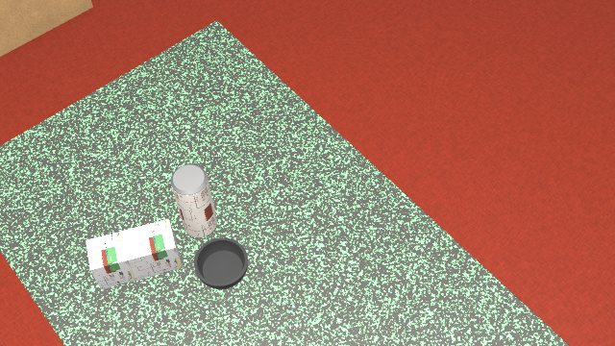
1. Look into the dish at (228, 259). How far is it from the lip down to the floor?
23 millimetres
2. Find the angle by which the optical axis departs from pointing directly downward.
34 degrees
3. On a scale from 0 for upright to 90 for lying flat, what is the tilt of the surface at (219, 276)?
90 degrees
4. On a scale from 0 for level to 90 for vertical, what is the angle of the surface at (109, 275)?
90 degrees
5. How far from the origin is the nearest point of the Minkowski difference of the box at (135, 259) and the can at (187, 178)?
19 millimetres
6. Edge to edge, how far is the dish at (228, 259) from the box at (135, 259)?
21 millimetres
